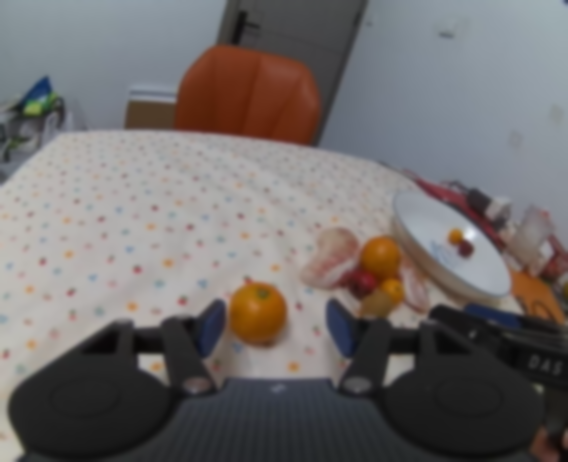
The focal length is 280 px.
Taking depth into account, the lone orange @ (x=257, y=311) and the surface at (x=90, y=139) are 40 cm apart.
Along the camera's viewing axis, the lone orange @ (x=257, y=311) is 16 cm out.
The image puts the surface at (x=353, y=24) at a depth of 147 cm.
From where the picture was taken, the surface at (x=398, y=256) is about 24 cm away.
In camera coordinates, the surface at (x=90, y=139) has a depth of 34 cm.
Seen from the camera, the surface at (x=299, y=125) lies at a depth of 88 cm.
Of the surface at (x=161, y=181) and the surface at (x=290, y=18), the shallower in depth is the surface at (x=161, y=181).
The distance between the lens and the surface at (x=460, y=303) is 26 cm.
